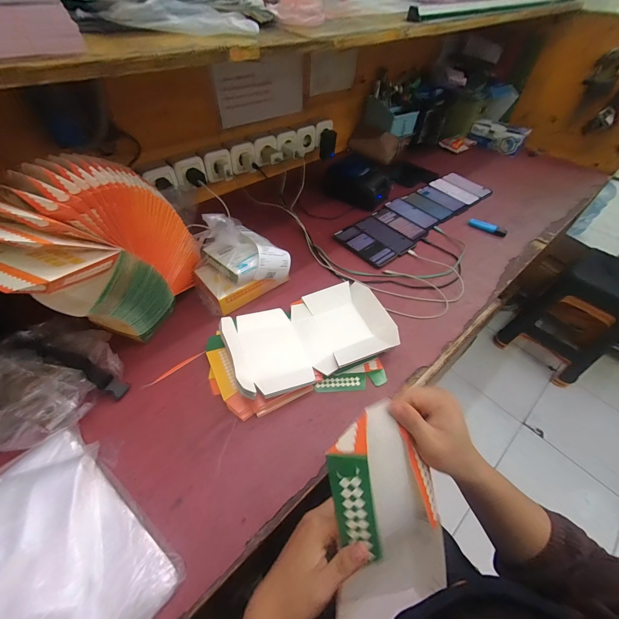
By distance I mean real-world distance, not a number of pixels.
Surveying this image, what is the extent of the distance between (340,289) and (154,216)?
370 millimetres

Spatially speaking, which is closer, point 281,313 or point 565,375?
point 281,313

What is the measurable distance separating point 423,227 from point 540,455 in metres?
1.214

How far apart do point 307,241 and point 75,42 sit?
0.557 metres

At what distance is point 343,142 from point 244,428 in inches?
41.77

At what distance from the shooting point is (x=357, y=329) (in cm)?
57.4

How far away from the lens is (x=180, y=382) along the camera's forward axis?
1.743ft

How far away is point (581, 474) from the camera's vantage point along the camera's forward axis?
4.017 feet

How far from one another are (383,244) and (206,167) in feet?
1.770

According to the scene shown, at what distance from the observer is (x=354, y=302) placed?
60.8 centimetres

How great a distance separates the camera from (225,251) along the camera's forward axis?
1.956 feet

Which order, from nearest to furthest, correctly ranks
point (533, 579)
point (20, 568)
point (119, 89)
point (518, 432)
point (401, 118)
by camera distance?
point (533, 579), point (20, 568), point (119, 89), point (401, 118), point (518, 432)

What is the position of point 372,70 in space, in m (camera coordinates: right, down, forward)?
(0.225, -0.860, 1.041)

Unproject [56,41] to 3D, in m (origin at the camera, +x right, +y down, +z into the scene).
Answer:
(-0.260, -0.275, 0.297)

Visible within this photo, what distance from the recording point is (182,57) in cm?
35.3

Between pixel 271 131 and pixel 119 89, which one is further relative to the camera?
pixel 271 131

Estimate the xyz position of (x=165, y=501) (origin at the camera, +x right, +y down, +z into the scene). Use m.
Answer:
(-0.205, 0.273, 0.411)

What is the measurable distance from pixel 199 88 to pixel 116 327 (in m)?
0.640

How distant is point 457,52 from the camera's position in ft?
4.147

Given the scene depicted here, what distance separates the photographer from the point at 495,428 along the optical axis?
1368 mm

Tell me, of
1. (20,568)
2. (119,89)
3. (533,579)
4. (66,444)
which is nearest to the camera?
(533,579)

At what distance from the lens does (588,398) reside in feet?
4.746

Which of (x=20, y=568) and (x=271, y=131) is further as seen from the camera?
(x=271, y=131)
